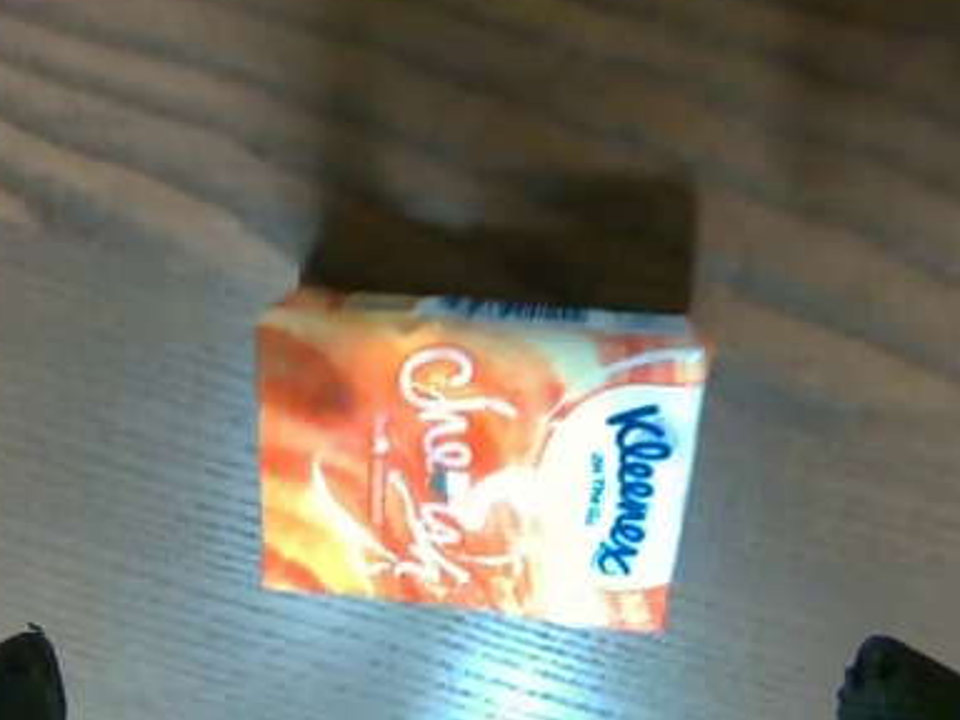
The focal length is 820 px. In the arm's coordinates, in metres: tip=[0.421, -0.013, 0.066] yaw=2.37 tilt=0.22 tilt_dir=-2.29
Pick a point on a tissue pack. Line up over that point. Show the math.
Tissue pack: at (483, 473)
Spot straight below the gripper: (451, 525)
Error right in the picture ≈ 0.005 m
Error up in the picture ≈ 0.009 m
Picture right, in the arm's axes = (cos(yaw), sin(yaw)) = (cos(2.37), sin(2.37)) = (-0.717, 0.697)
Picture up, in the arm's axes = (-sin(yaw), cos(yaw)) = (-0.697, -0.717)
Move = error right * picture right + error up * picture up = 0.005 * (-0.717, 0.697) + 0.009 * (-0.697, -0.717) = (-0.010, -0.003) m
Goal = tip + move = (0.421, -0.013) + (-0.010, -0.003) = (0.411, -0.016) m
Distance to move = sqrt((-0.010)^2 + (-0.003)^2) = 0.010 m
Already lined up (within 0.02 m)? 0.010 < 0.02, so yes
